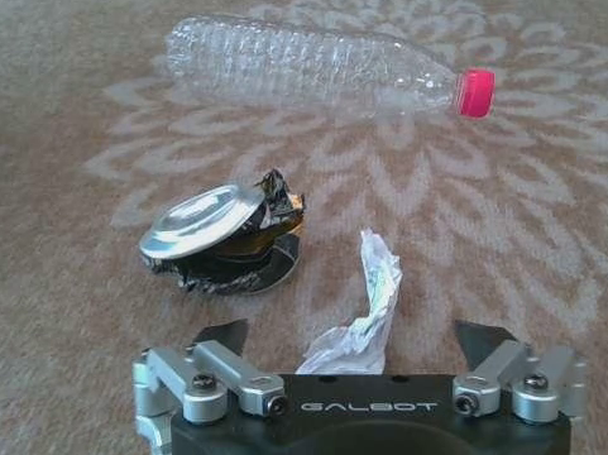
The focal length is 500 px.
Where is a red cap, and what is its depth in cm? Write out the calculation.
Location: (478, 81)
Endpoints: (473, 116), (480, 70)
Apparent span = √((480 − 473)² + (116 − 70)²) = 47 px
Physical span ≈ 3.1 cm
Distance from the camera = focal length × physical span ÷ apparent span = 500 × 3.1 ÷ 47 = 33.0 cm
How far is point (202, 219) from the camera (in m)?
0.236
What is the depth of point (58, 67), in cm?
42.7
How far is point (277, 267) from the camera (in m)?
0.260
